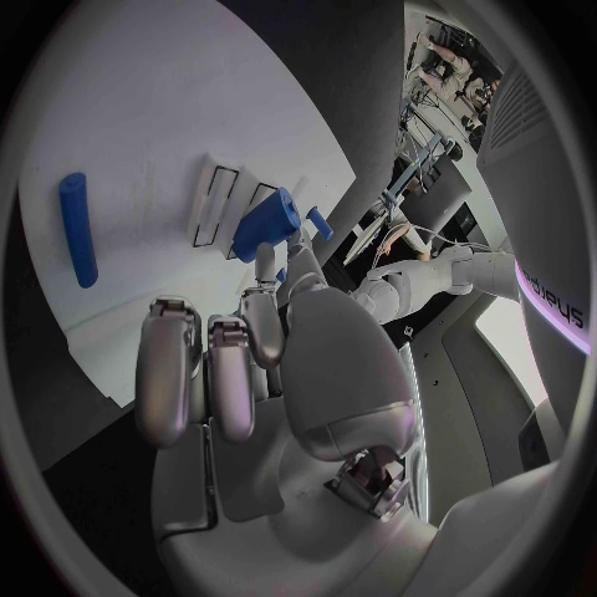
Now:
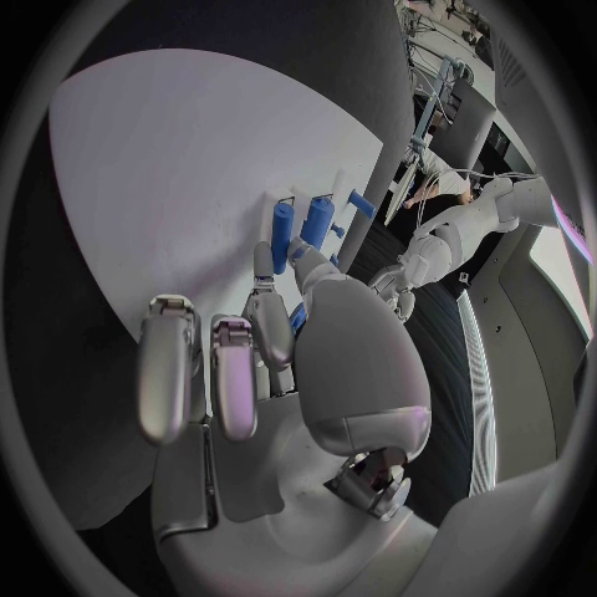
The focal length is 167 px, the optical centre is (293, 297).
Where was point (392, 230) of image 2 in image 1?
[349, 271]
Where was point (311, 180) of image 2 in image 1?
[267, 170]
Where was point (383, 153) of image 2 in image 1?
[354, 188]
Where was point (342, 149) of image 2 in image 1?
[311, 156]
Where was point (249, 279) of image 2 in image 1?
[172, 253]
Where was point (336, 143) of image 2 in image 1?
[305, 145]
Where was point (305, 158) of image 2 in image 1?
[264, 140]
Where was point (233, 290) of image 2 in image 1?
[150, 258]
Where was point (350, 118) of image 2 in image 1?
[327, 127]
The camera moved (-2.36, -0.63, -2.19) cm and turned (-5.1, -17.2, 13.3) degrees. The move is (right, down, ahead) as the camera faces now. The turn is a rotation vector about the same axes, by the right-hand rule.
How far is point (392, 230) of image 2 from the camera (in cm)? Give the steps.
Match in image 1: (349, 271)
Lens distortion: too large to triangulate
Estimated depth ≈ 215.9 cm
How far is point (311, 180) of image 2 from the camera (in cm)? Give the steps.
Match in image 1: (267, 170)
Lens distortion: too large to triangulate
Estimated depth ≈ 14.9 cm
